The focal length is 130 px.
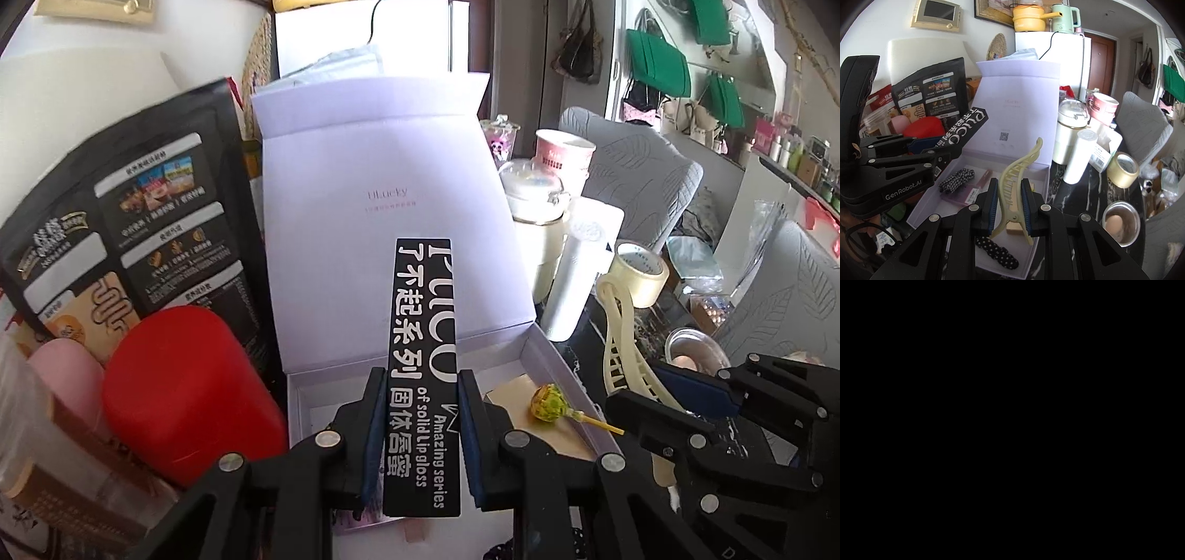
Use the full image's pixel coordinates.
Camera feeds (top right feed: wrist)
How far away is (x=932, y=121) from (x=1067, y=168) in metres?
0.317

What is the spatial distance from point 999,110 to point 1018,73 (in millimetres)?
116

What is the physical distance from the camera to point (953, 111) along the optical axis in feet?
1.001

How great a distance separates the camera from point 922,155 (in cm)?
10.2

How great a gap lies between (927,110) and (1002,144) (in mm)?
217

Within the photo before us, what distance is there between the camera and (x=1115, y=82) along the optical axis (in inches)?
86.22

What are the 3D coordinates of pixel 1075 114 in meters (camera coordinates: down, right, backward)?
(-0.070, 0.139, -0.249)

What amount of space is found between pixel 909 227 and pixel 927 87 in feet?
1.116

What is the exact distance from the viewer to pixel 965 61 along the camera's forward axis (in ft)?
1.575

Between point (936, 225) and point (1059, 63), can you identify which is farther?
point (1059, 63)

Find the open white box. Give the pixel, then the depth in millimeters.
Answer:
(1025,256), 169 millimeters

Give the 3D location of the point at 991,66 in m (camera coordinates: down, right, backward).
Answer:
(-0.218, -0.049, -0.310)

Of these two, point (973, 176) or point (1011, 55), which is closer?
point (973, 176)

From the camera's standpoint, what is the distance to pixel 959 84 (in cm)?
27.9

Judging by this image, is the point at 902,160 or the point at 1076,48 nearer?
the point at 902,160

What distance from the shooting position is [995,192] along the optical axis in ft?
0.314

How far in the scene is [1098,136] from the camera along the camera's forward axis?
0.307 metres

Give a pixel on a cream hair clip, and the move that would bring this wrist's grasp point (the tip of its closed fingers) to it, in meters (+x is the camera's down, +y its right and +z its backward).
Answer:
[1014,185], offset (-0.003, 0.003, 0.014)

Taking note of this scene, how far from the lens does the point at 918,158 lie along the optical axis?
0.312 feet
